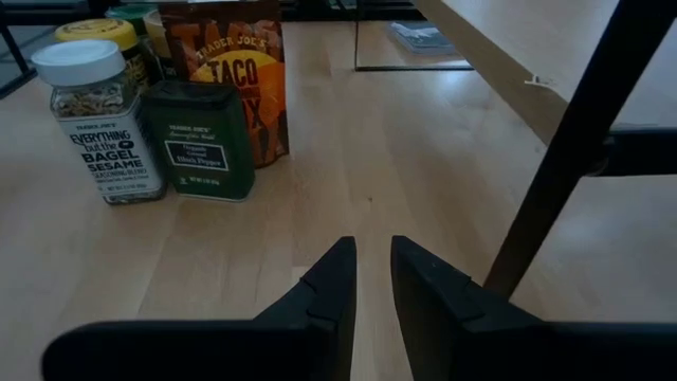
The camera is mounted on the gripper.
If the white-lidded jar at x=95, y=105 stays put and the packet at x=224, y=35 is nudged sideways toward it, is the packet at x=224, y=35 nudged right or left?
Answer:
Left
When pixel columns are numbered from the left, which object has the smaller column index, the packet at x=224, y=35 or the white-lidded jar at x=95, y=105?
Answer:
The white-lidded jar
